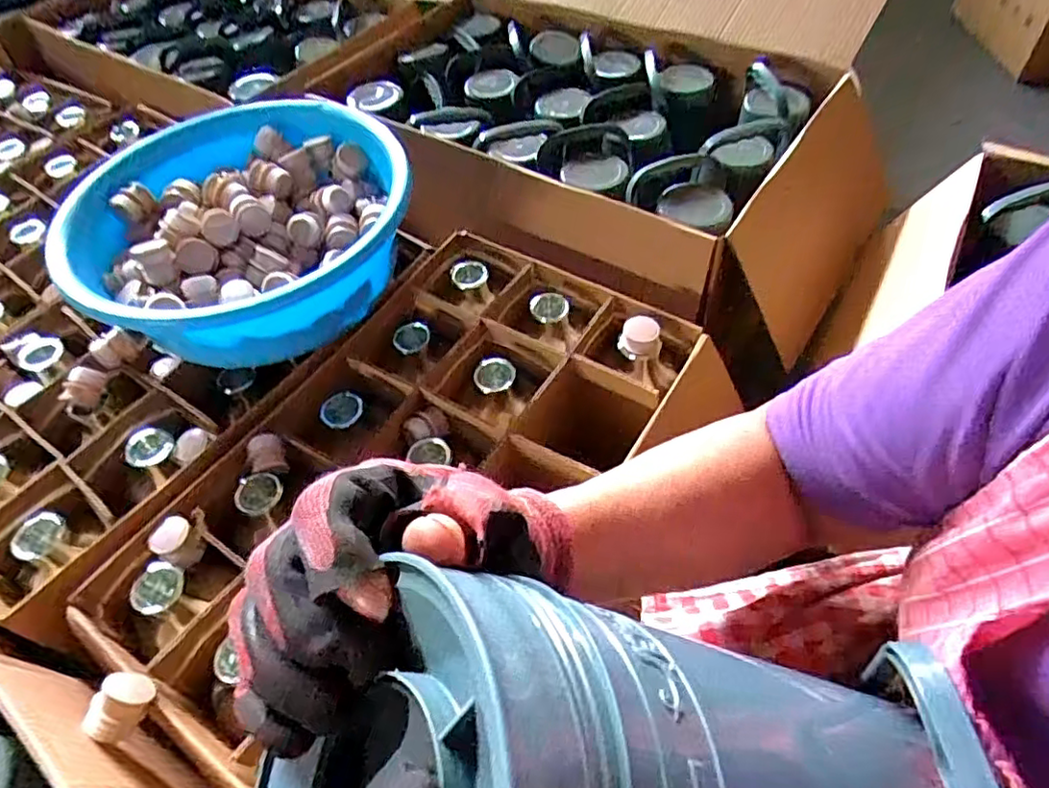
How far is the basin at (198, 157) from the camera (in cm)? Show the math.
Endpoints: (46, 230), (399, 228)
True span ≈ 41.4 cm
Apparent span = sqrt((399 - 46)^2 + (230 - 228)^2) = 353 px
Focal length ≈ 630 px
Distance = focal length * true span / apparent span = 630 * 41.4 / 353 = 73.9 cm
